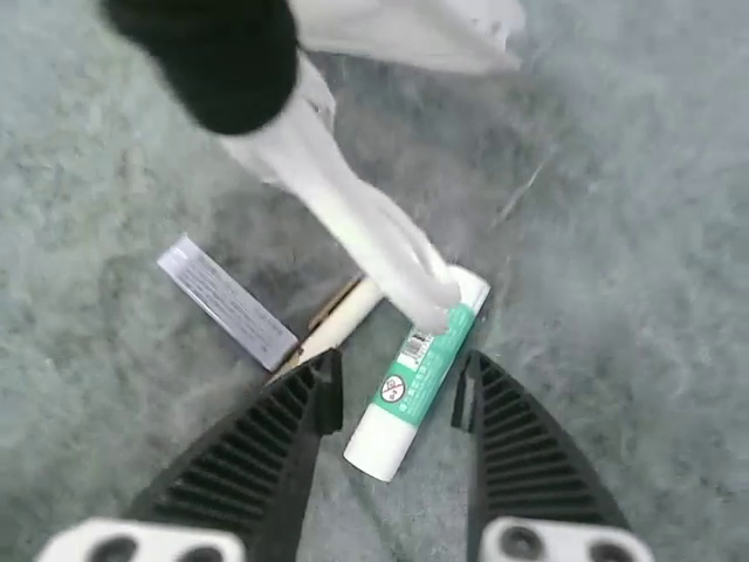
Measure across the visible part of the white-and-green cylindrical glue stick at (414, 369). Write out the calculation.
True size ≈ 1.9 cm
Edge pixels: (394, 359), (442, 385)
Apparent size = √((442 − 394)² + (385 − 359)²) = 55 px
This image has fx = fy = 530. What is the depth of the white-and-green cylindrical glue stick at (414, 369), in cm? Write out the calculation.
Distance = focal length × true size ÷ apparent size = 530 × 1.9 ÷ 55 = 18.3 cm
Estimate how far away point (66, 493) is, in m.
0.196
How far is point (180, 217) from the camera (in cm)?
21.9
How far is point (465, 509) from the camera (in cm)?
19.4
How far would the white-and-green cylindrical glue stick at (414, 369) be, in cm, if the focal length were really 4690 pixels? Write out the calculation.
Distance = focal length × true size ÷ apparent size = 4690 × 1.9 ÷ 55 = 162.0 cm
